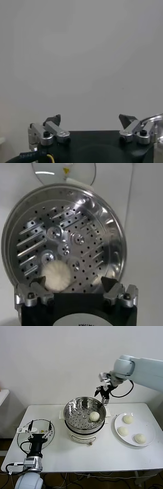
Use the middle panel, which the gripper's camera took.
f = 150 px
Distance of the lid at (63, 172) from the lens?
[1] 134 mm
[2] 284 mm
[3] 602 mm
[3]
Distance of the steamer at (65, 238) from the lens?
[1] 404 mm
[2] 226 mm
[3] 720 mm
[1]
Distance of the baozi at (55, 277) from the lens?
[1] 1097 mm
[2] 329 mm
[3] 180 mm
[4] 601 mm
[2]
Distance of the surface at (73, 300) from the lens?
[1] 155 mm
[2] 78 mm
[3] 307 mm
[4] 606 mm
[1]
Distance of the surface at (114, 192) from the lens?
[1] 682 mm
[2] 1071 mm
[3] 1681 mm
[1]
Distance of the surface at (82, 224) from the lens?
[1] 95 mm
[2] 202 mm
[3] 910 mm
[4] 429 mm
[4]
How much distance separates the camera from the surface at (38, 171)?
[1] 567 mm
[2] 347 mm
[1]
